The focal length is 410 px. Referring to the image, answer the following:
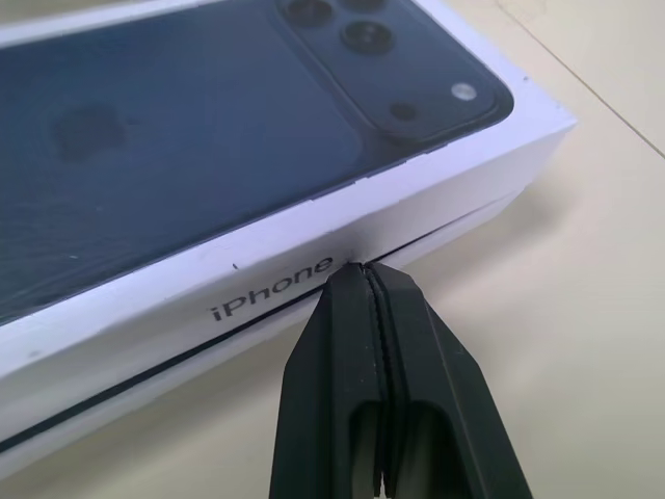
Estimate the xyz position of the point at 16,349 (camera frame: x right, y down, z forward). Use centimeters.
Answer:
(-5.3, 1.7, 6.8)

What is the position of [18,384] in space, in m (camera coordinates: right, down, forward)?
(-0.054, 0.024, 0.071)

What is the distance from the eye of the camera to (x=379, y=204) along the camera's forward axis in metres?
0.09

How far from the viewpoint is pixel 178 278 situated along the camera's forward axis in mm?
75

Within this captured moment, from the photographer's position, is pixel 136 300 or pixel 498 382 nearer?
pixel 136 300

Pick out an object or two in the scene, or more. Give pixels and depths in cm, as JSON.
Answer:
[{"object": "lid", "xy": [260, 260], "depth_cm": 7.8}]

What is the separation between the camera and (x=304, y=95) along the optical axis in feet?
0.34

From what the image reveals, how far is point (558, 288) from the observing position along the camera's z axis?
133mm

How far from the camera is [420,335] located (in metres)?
0.07

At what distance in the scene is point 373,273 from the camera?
0.277ft

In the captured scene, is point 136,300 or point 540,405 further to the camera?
point 540,405

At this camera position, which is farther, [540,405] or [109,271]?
[540,405]

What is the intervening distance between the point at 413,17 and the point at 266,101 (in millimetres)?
57

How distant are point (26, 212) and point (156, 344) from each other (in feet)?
0.12

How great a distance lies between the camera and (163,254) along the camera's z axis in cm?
7.8

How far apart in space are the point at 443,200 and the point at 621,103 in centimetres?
14.1

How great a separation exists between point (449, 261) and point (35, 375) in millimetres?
112

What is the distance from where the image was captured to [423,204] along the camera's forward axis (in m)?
0.09
